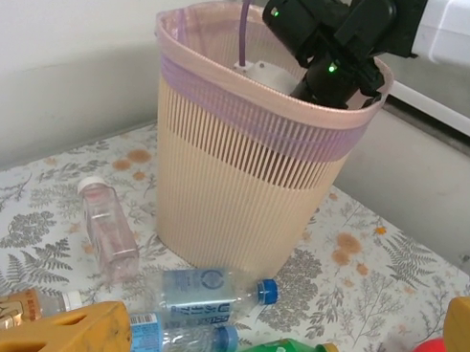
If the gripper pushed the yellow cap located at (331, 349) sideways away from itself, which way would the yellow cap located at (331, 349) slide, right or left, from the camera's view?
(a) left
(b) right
b
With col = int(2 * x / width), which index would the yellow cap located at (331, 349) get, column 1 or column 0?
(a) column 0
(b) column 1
b
